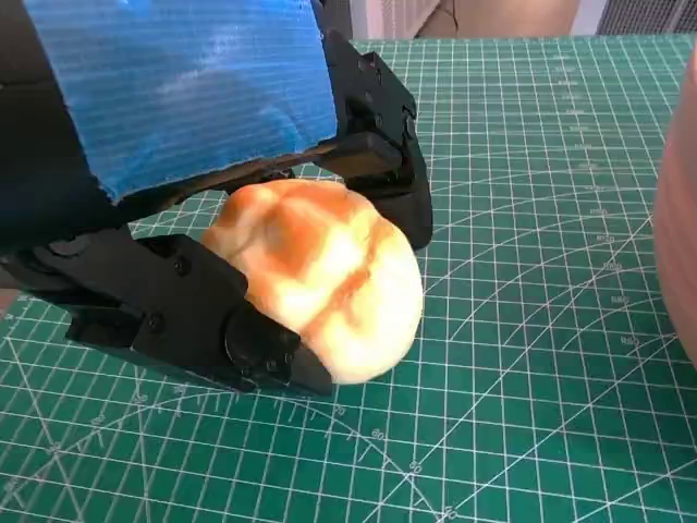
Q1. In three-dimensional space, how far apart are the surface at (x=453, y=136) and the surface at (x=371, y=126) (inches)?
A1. 5.9 in.

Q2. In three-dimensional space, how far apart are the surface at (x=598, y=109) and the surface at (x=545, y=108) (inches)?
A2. 1.1 in.

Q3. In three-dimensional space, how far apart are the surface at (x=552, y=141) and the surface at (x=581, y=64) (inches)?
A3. 3.0 in.

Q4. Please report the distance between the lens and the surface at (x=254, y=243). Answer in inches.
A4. 5.1 in.

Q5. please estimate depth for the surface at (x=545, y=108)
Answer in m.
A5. 0.247 m.

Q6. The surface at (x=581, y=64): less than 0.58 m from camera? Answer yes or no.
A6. Yes.

